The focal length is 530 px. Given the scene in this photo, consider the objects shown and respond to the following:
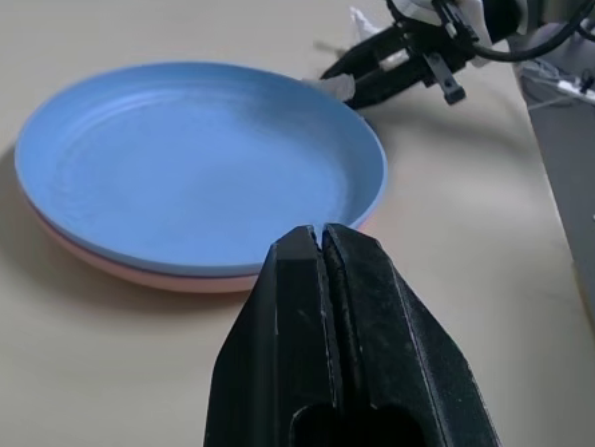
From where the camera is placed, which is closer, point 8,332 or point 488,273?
point 8,332

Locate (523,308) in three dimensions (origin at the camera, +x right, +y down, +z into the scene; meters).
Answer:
(0.113, 0.042, 0.272)

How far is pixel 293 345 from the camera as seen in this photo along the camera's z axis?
2.54 inches

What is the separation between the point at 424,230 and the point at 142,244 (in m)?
0.15

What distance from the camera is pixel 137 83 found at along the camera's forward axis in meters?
0.34

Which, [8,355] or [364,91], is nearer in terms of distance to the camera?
[8,355]

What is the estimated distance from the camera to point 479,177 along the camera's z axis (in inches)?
13.94

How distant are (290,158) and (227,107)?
6.3cm

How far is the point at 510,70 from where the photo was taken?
50.7 centimetres

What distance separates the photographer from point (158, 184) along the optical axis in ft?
0.94

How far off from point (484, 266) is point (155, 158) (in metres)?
0.19

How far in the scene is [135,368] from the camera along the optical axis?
205 mm

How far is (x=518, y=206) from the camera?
33.8 cm

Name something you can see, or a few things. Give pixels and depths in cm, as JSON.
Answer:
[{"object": "pale pink plate", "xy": [167, 283], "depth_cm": 22.2}]

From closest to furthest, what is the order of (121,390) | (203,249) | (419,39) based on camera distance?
(121,390) → (203,249) → (419,39)

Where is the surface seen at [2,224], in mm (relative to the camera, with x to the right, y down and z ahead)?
(-143, 1, 249)

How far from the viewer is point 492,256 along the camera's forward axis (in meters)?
0.30

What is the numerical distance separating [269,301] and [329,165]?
250 mm
